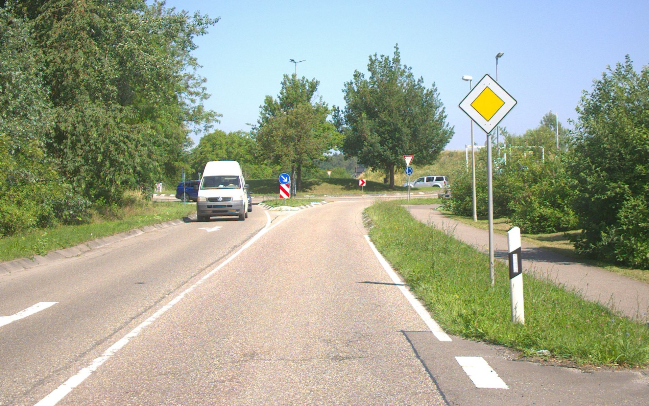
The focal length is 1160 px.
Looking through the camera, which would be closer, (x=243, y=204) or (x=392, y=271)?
(x=392, y=271)

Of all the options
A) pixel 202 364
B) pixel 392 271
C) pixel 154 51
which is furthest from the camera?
pixel 154 51

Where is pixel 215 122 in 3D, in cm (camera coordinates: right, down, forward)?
(-643, -455, 6948)

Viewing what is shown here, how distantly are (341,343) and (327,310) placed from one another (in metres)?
2.57

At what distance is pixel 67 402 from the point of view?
26.0 feet

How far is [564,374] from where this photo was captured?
926cm

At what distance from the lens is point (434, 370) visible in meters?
9.27

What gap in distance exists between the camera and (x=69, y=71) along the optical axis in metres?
38.2

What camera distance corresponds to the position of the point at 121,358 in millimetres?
9805

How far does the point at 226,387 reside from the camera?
857 cm

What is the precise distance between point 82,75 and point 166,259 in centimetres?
1798

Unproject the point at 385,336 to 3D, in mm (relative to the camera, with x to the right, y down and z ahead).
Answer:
(616, 1321, 11239)

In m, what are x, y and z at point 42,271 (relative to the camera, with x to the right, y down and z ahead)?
(-4.71, 1.21, 19.46)

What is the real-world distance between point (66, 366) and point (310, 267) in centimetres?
1065

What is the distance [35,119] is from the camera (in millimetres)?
33138

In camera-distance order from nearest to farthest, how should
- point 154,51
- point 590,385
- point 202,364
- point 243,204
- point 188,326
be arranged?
point 590,385
point 202,364
point 188,326
point 154,51
point 243,204

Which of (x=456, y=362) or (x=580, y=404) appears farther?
(x=456, y=362)

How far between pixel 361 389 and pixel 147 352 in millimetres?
2548

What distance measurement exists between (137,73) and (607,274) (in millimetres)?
29198

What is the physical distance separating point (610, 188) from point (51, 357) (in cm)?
1607

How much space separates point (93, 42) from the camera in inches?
1549

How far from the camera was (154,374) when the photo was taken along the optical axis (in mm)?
8957

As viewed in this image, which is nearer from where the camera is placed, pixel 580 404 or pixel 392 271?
pixel 580 404
